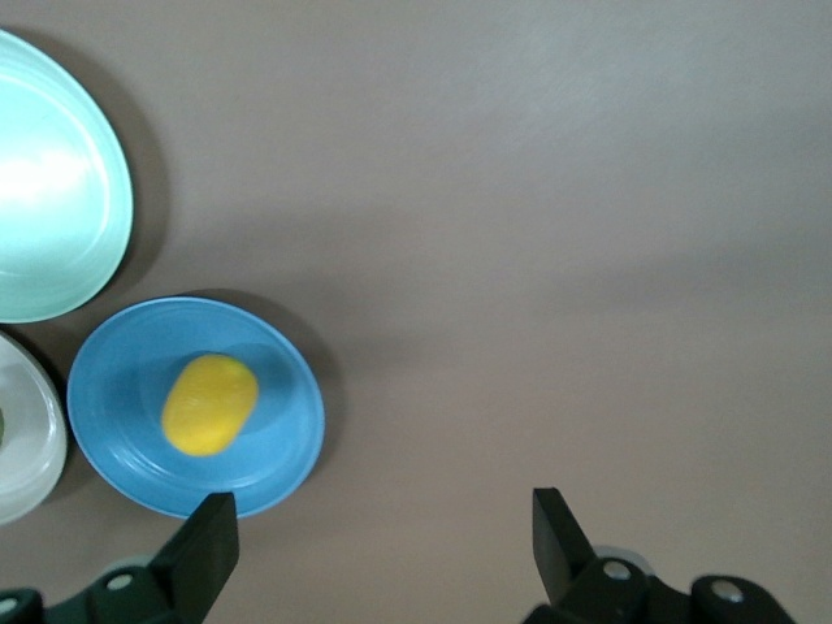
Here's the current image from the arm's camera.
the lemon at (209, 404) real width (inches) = 2.3
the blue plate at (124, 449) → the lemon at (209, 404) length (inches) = 5.0
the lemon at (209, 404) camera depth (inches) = 14.2
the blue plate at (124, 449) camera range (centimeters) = 42.3
